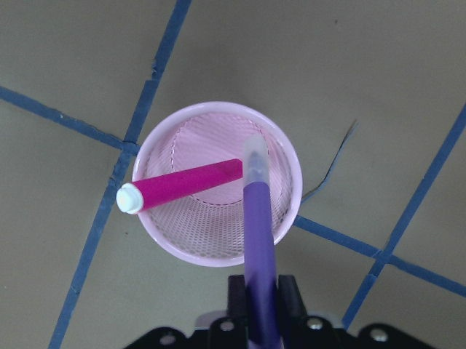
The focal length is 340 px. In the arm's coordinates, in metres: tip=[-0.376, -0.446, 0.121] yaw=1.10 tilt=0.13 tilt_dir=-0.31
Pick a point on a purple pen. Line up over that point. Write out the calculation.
Purple pen: at (259, 254)
Going straight down, the gripper lands at: (261, 296)
Gap right in the image ≈ -0.001 m
Gap up in the image ≈ 0.021 m
Image right, in the arm's axes = (cos(yaw), sin(yaw)) = (cos(1.10), sin(1.10)) = (0.454, 0.891)
Image up, in the arm's axes = (-sin(yaw), cos(yaw)) = (-0.891, 0.454)
Move = gap right × image right + gap up × image up = -0.001 × (0.454, 0.891) + 0.021 × (-0.891, 0.454) = (-0.019, 0.009) m
Goal = tip + move = (-0.376, -0.446) + (-0.019, 0.009) = (-0.395, -0.437) m
Length of the move = √((-0.019)² + 0.009²) = 0.021 m
Lined up before the move (within 0.02 m)? 0.021 ≥ 0.02, so no
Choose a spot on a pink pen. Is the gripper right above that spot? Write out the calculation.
Pink pen: at (144, 194)
Going straight down, the gripper lands at: (261, 296)
Gap right in the image ≈ -0.055 m
Gap up in the image ≈ 0.047 m
Image right, in the arm's axes = (cos(yaw), sin(yaw)) = (cos(1.10), sin(1.10)) = (0.454, 0.891)
Image up, in the arm's axes = (-sin(yaw), cos(yaw)) = (-0.891, 0.454)
Move = gap right × image right + gap up × image up = -0.055 × (0.454, 0.891) + 0.047 × (-0.891, 0.454) = (-0.067, -0.028) m
Goal = tip + move = (-0.376, -0.446) + (-0.067, -0.028) = (-0.443, -0.474) m
Length of the move = √((-0.067)² + (-0.028)²) = 0.073 m
Lined up (within 0.02 m)? 0.073 ≥ 0.02, so no
